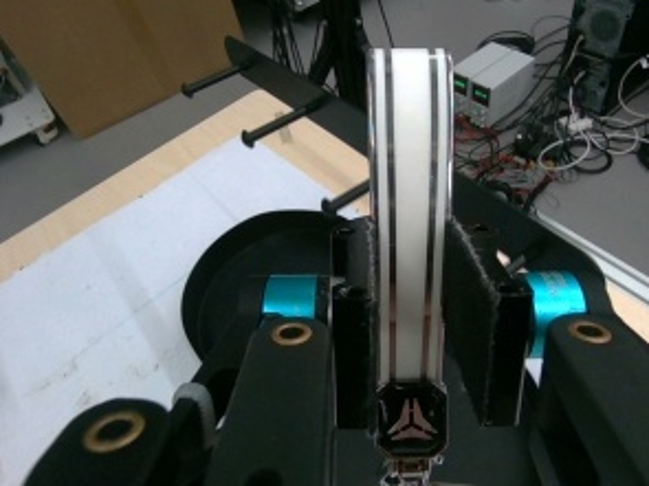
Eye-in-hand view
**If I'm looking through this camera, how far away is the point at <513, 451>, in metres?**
The camera is 0.279 metres from the point at <513, 451>.

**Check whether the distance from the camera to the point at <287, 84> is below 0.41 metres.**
Yes.

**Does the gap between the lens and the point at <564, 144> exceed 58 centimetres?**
Yes.

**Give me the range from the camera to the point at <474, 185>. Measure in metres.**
It's roughly 0.169 metres from the lens.

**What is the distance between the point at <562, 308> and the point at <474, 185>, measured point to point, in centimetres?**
That's roughly 10.0 centimetres.

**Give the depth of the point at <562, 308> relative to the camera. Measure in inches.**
Estimated at 3.0 inches.

